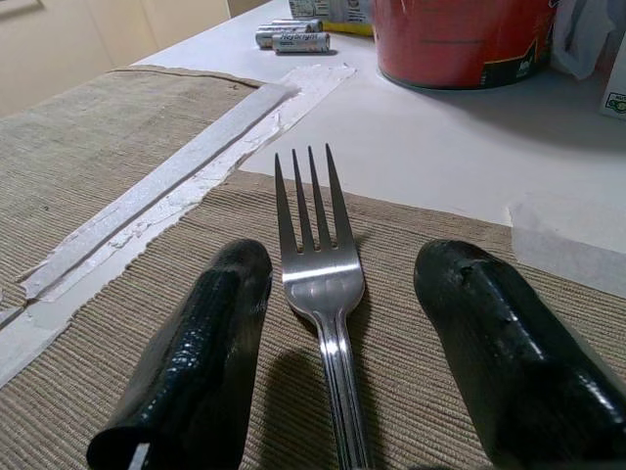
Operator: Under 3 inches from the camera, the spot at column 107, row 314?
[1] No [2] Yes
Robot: 1
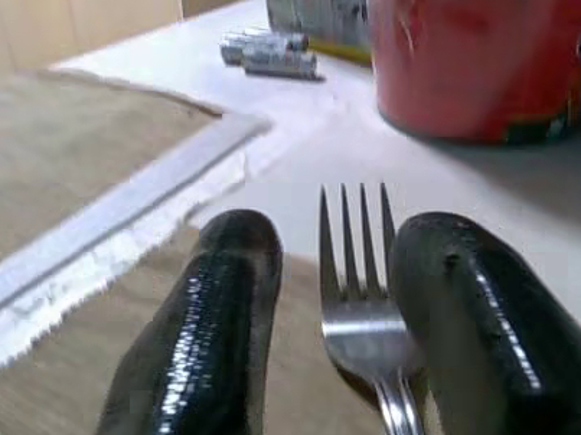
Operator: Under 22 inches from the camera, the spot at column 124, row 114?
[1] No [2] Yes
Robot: 2
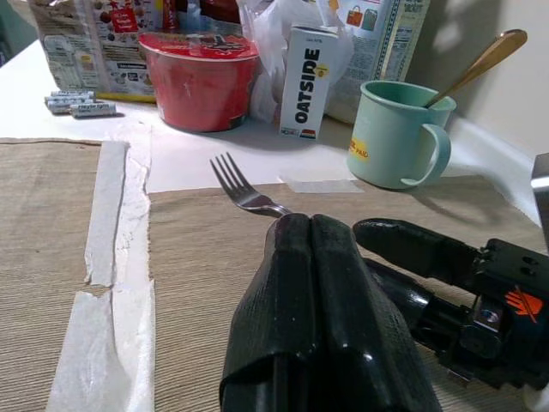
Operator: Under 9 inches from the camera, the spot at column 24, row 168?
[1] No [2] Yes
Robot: 1
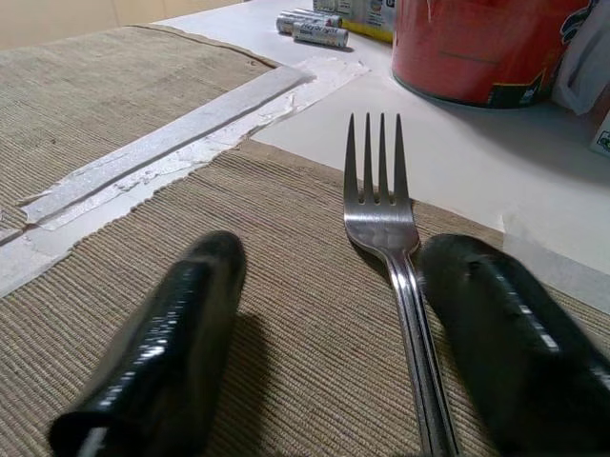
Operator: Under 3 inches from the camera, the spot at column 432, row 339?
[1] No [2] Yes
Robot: 1
